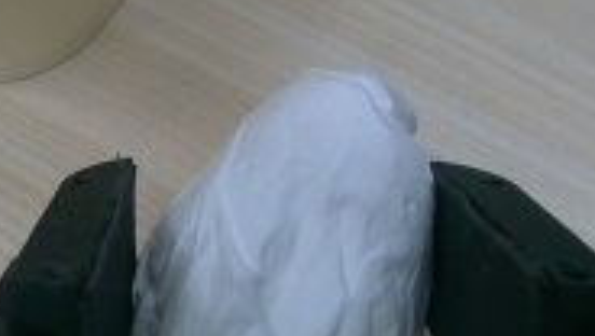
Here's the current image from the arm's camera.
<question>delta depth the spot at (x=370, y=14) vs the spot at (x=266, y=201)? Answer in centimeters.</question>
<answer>6.3cm</answer>
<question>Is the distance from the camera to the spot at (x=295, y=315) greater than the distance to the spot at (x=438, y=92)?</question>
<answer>Nope</answer>
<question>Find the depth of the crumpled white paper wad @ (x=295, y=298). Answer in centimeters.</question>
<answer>8.0cm</answer>
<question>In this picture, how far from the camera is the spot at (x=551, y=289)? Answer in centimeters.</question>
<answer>7.1cm</answer>
